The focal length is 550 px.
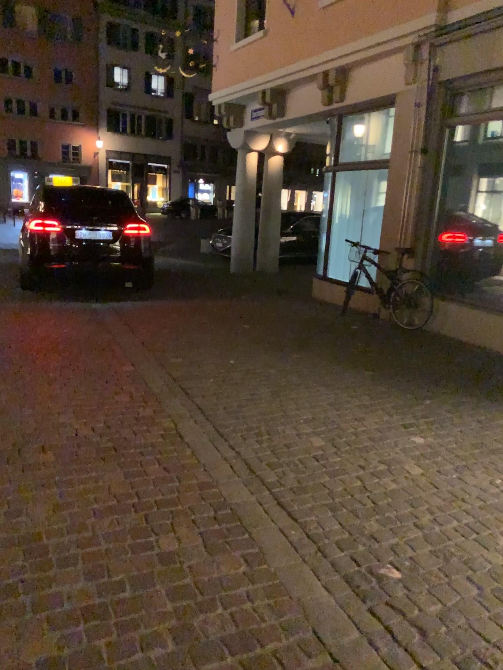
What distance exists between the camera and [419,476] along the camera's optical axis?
120 inches

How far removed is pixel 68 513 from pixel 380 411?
2322 mm

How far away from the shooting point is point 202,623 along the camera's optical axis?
1.94 m

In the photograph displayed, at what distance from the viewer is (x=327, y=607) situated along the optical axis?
206 centimetres

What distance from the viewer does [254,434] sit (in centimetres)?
357

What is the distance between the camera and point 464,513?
8.84ft

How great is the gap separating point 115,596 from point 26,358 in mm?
3287

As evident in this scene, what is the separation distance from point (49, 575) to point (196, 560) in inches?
22.3

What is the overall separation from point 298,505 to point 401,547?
53 cm

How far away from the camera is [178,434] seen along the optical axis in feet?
11.5

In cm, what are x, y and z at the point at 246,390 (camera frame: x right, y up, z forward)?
(-3, -50, 443)

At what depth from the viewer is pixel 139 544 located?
2334 mm

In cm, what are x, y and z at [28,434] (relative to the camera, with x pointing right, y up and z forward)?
(-133, -64, 333)

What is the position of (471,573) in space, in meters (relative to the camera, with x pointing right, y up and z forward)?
(0.90, -1.00, 2.25)

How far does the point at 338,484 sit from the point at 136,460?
112 cm

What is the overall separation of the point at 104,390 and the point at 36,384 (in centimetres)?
52

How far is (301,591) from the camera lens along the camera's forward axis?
83.7 inches

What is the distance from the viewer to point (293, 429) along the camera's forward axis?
3668 millimetres
